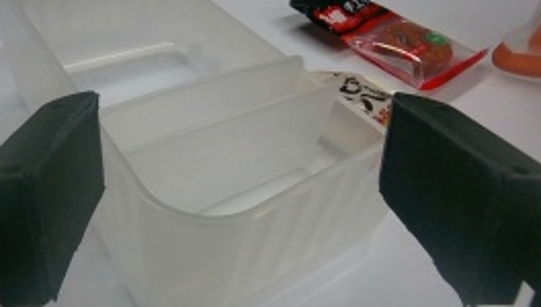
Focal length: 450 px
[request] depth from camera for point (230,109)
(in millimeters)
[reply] 228 mm.
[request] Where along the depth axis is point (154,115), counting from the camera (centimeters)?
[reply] That's 19.7 cm.
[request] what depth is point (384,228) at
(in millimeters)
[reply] About 251 mm from the camera.
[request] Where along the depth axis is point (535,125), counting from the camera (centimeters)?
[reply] Looks like 36.1 cm.
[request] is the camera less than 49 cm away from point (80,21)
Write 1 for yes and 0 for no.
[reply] 1
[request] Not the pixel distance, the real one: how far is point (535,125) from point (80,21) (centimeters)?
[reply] Just about 34.2 cm.
